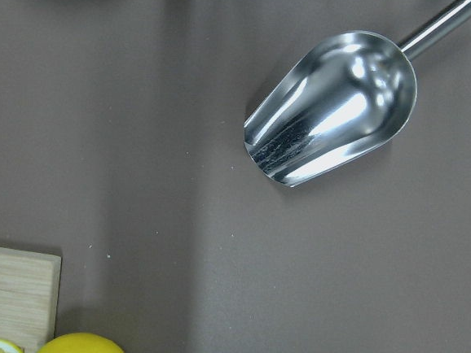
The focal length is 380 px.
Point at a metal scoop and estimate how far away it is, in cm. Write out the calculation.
Location: (336, 109)
Opposite edges: (352, 32), (401, 128)
Span in pixels = √((401 - 352)² + (128 - 32)²) = 108 px
Real span ≈ 8.7 cm
Distance from the camera = focal length · real span / span in pixels = 380 · 8.7 / 108 = 30.6 cm
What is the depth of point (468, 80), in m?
0.34
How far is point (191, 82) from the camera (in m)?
0.35
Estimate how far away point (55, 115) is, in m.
0.35
